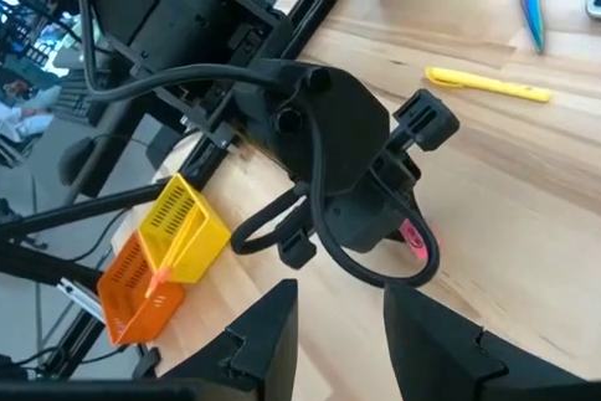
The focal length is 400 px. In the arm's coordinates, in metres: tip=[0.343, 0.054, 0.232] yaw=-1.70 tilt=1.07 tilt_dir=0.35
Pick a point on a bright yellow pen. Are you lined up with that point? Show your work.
Bright yellow pen: pixel (450, 78)
Going straight down, the gripper lands at: (554, 394)
Gap right in the picture ~ -0.011 m
Gap up in the picture ~ 0.308 m
Picture right, in the arm's axes = (cos(yaw), sin(yaw)) = (cos(-1.70), sin(-1.70)) = (-0.129, -0.992)
Picture up, in the arm's axes = (-sin(yaw), cos(yaw)) = (0.992, -0.129)
Move = gap right * picture right + gap up * picture up = -0.011 * (-0.129, -0.992) + 0.308 * (0.992, -0.129) = (0.307, -0.029) m
Goal = tip + move = (0.343, 0.054) + (0.307, -0.029) = (0.650, 0.025) m
Length of the move = sqrt(0.307**2 + (-0.029)**2) = 0.308 m
Lined up (within 0.02 m)? 0.308 >= 0.02, so no
